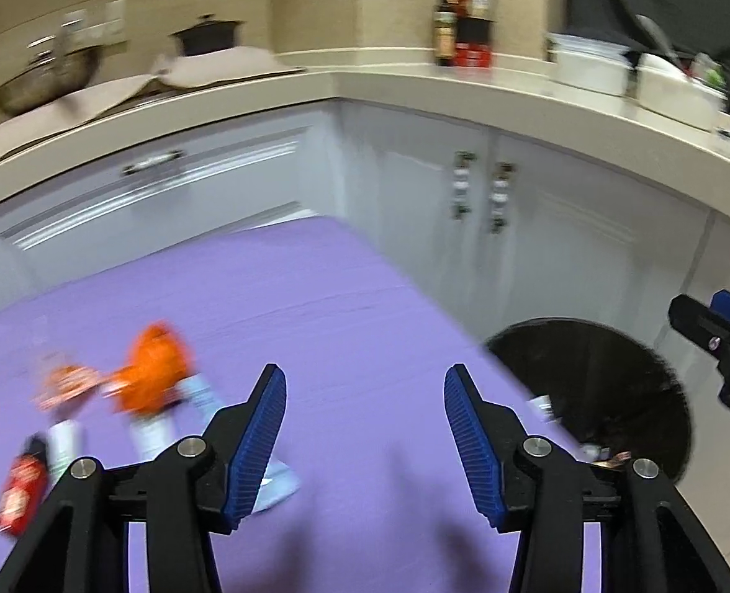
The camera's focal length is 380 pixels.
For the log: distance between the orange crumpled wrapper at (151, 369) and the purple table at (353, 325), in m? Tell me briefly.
Just about 0.136 m.

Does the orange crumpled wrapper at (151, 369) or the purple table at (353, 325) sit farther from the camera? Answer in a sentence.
The farther one is the purple table.

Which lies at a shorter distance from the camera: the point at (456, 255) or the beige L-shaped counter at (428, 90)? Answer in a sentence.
Pretty sure it's the beige L-shaped counter at (428, 90).

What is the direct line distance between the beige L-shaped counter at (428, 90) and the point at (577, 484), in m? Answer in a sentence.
It's about 0.618 m.

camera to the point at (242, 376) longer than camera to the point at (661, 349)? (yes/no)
No

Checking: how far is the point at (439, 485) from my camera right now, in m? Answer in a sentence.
Its depth is about 0.167 m.

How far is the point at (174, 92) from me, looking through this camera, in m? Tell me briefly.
Depth: 0.588 m.

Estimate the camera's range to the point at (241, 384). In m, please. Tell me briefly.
Estimated at 0.221 m.

